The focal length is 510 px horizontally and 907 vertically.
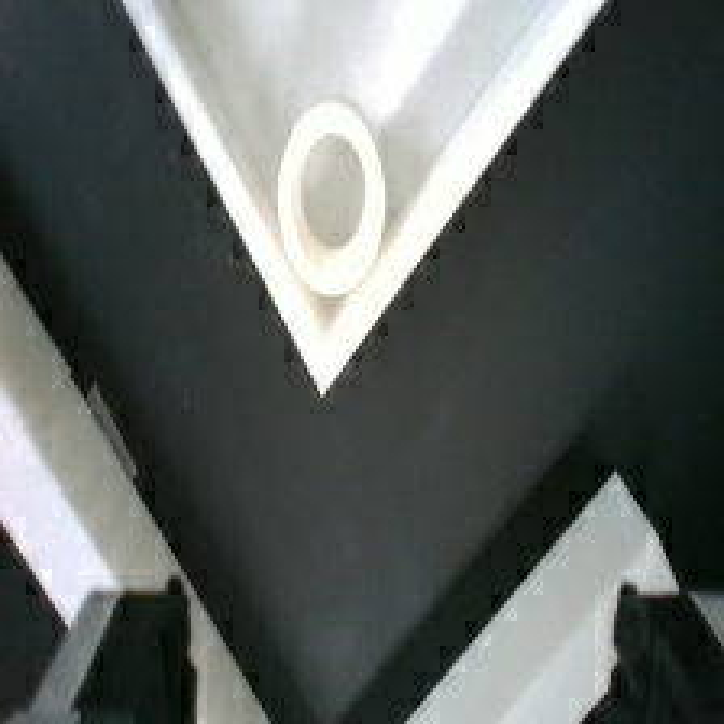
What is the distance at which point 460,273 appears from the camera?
0.199 meters

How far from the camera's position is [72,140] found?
186mm

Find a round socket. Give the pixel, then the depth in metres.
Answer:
(331,189), 0.195 metres

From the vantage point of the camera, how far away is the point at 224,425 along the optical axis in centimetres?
20.5

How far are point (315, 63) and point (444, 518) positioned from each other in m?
0.115

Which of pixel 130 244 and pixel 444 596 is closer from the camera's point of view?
pixel 130 244

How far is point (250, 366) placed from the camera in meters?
0.202

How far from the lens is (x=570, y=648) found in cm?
19.1

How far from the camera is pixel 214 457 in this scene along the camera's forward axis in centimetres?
20.7

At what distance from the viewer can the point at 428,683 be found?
0.744 ft

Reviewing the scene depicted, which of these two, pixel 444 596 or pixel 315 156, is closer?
pixel 315 156

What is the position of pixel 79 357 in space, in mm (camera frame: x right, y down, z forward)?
(-112, 0, 200)

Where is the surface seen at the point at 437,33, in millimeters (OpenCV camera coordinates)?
(26, -66, 186)

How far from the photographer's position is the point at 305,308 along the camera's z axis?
18.8cm

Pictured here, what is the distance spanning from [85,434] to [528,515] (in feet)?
0.584

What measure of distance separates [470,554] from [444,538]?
12mm

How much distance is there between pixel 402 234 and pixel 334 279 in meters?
0.027
